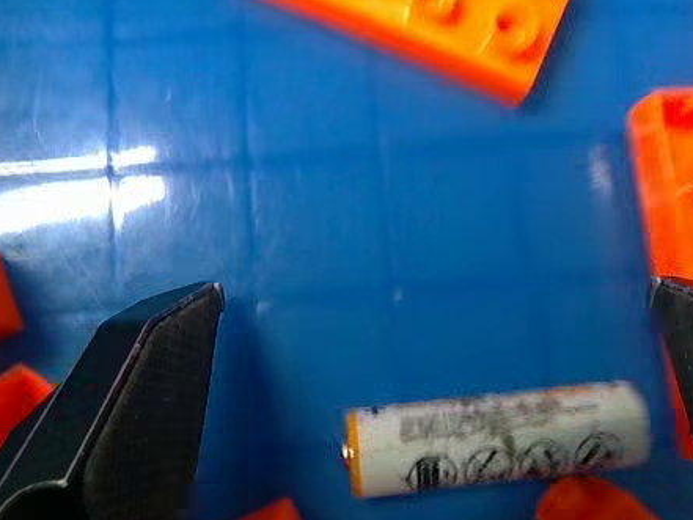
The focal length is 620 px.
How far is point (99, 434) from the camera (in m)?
0.063
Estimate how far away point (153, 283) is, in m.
0.111
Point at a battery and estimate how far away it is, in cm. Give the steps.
Position in the image: (557, 431)
Opposite edges: (345, 455), (649, 422)
Apparent size = sqrt((649 - 345)^2 + (455 - 422)^2) = 306 px
True size: about 5.0 cm
Distance = focal length * true size / apparent size = 620 * 5.0 / 306 = 10.1 cm
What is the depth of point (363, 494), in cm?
9.8
